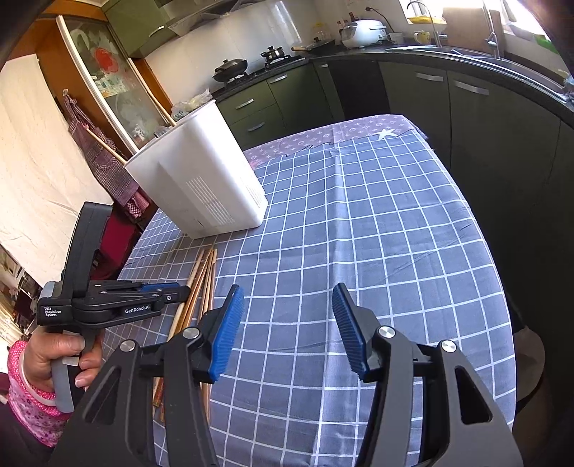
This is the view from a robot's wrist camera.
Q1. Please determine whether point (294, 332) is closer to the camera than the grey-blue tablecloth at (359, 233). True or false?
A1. True.

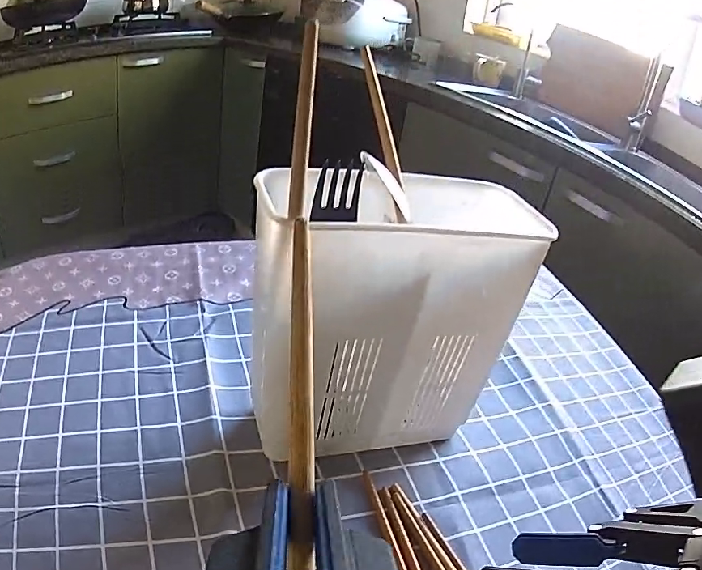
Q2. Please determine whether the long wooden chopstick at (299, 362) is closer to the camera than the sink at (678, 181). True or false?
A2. True.

